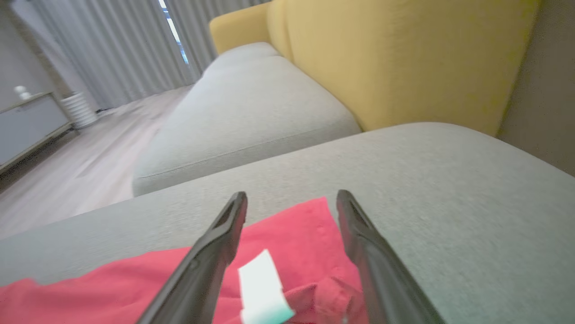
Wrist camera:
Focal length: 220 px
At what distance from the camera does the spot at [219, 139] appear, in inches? 19.8
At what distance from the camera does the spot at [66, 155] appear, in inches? 75.0
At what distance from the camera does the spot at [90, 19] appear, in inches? 103.1
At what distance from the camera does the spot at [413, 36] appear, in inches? 14.3
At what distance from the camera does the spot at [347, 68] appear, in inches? 21.4
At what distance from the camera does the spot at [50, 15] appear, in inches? 98.4
